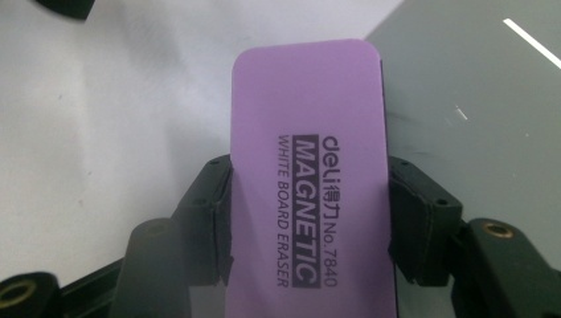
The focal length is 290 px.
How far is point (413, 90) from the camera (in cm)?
10.2
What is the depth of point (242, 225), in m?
0.08
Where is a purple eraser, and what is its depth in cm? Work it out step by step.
Location: (312, 268)
Edge pixels: (233, 178), (387, 178)
Apparent size = 387 − 233 = 154 px
Physical size ≈ 4.2 cm
Depth = focal length × physical size / apparent size = 290 × 4.2 / 154 = 7.9 cm
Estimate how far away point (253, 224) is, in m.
0.08
